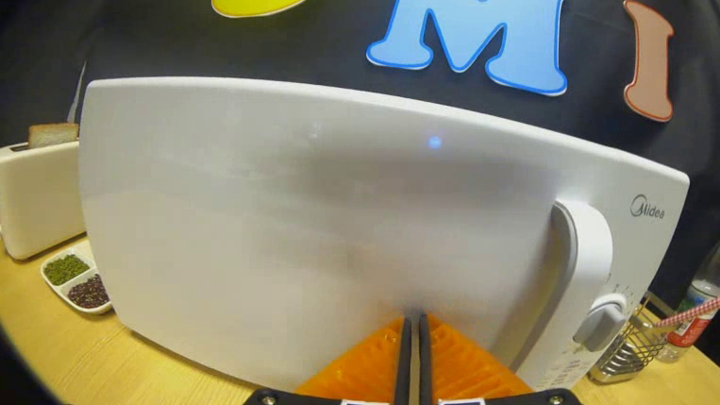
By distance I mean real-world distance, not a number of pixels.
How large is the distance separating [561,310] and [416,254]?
67mm

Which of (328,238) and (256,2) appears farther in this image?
(256,2)

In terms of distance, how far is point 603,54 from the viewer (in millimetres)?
349

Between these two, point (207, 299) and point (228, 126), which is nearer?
point (228, 126)

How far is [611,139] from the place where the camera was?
0.382m

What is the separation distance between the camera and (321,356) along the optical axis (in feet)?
0.503

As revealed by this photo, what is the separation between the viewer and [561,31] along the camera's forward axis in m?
0.361

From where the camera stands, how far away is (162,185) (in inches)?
5.20

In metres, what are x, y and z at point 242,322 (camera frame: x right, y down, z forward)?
(-0.069, 0.076, 0.153)

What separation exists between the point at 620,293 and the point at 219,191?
0.214 meters

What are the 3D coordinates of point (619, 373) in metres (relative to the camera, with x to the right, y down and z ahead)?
(0.244, 0.203, 0.176)

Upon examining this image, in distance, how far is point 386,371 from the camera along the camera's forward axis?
9.4 centimetres

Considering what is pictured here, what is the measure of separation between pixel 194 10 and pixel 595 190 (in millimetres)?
769

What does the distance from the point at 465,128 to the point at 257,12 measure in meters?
0.576

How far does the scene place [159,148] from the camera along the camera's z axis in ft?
0.414

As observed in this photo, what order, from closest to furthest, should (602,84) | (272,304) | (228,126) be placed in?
(228,126) < (272,304) < (602,84)

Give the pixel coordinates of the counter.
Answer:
(87, 357)

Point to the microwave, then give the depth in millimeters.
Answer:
[333,225], 126 millimeters

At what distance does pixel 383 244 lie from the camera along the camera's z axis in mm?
126
